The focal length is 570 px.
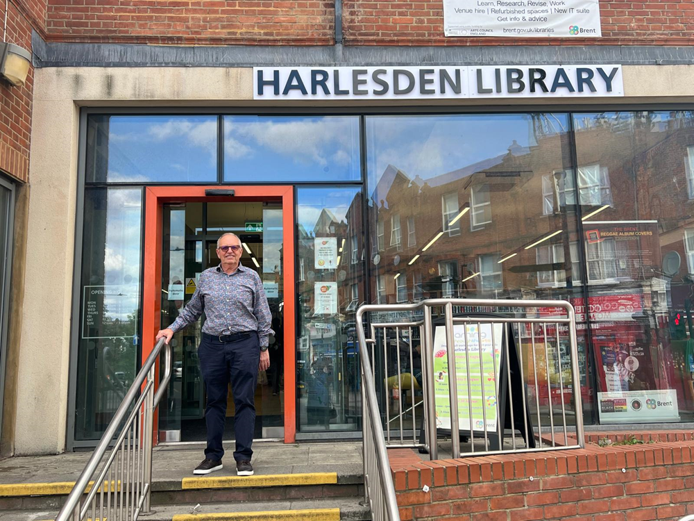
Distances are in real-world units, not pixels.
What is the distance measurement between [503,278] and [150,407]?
12.9ft

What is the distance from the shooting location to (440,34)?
6285mm

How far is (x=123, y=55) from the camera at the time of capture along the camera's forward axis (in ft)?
19.7

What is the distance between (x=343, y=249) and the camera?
6.13 metres

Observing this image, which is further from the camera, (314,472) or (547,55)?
(547,55)

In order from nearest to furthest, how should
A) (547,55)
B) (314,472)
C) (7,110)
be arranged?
(314,472) → (7,110) → (547,55)

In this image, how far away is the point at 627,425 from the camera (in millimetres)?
5965

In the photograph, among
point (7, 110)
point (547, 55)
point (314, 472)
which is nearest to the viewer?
point (314, 472)

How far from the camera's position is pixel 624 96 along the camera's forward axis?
6223 mm

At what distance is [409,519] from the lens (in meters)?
3.41

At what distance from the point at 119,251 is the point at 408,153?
331 centimetres

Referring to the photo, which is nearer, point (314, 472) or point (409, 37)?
point (314, 472)

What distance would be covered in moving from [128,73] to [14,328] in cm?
281

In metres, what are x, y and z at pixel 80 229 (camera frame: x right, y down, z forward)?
(-2.78, -0.32, 5.91)

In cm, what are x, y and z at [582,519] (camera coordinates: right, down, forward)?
(154, 169, 370)

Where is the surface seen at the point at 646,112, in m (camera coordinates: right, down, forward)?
(3.43, -1.69, 6.50)

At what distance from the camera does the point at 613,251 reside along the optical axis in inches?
247

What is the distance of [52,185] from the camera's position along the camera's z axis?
5.74m

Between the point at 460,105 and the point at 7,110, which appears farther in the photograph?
the point at 460,105

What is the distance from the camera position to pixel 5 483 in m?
4.24

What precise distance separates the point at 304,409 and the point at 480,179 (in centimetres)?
318

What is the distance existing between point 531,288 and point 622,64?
2.67 meters

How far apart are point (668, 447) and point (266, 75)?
4972mm
